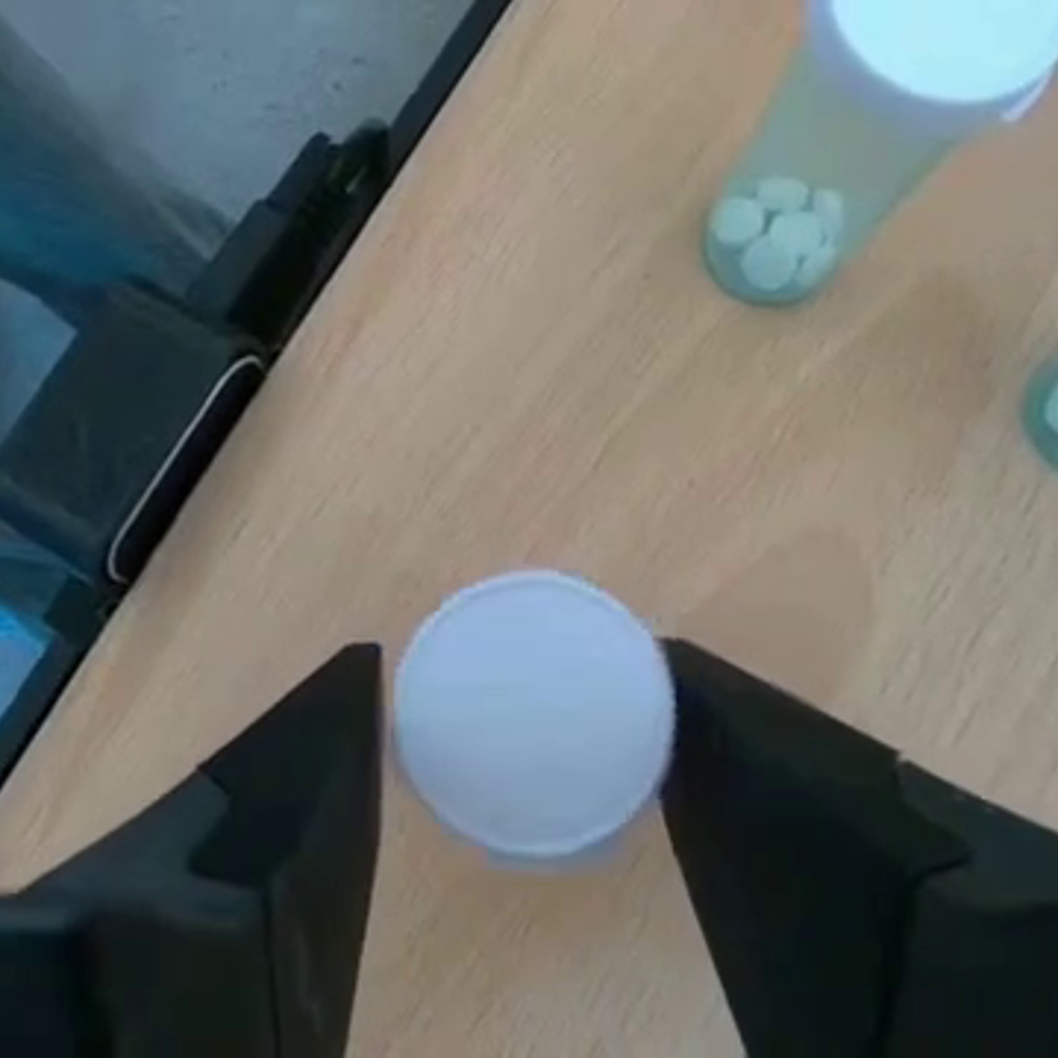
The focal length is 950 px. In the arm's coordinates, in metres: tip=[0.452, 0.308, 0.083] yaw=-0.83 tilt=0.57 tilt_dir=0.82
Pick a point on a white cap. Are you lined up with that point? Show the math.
White cap: at (536, 689)
Where the gripper would land: (533, 687)
Error right in the picture ≈ -0.001 m
Error up in the picture ≈ -0.001 m
Picture right, in the arm's axes = (cos(yaw), sin(yaw)) = (cos(-0.83), sin(-0.83)) = (0.675, -0.738)
Picture up, in the arm's axes = (-sin(yaw), cos(yaw)) = (0.738, 0.675)
Move = error right × picture right + error up × picture up = -0.001 × (0.675, -0.738) + (-0.001) × (0.738, 0.675) = (-0.001, 0.000) m
Goal = tip + move = (0.452, 0.308) + (-0.001, 0.000) = (0.451, 0.308) m
Distance to move = √((-0.001)² + 0.000²) = 0.001 m
Lined up (within 0.02 m)? 0.001 < 0.02, so yes
